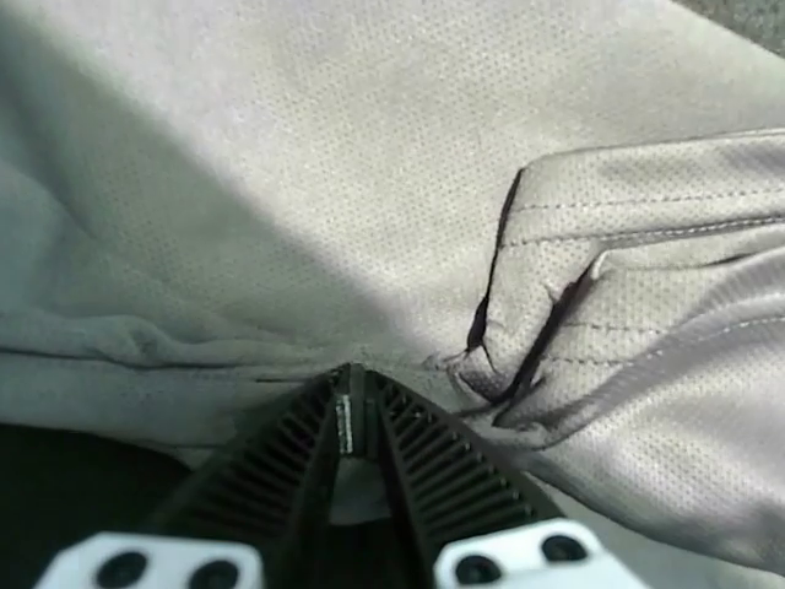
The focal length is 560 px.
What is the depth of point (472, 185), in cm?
13.0
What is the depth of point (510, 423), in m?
0.13
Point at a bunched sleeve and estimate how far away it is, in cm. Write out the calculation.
Pixel: (650, 333)
Endpoints: (616, 147), (616, 519)
Apparent size = 519 - 147 = 372 px
Actual size ≈ 8.5 cm
Distance from the camera = focal length × actual size / apparent size = 560 × 8.5 / 372 = 12.8 cm
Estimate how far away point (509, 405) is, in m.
0.13
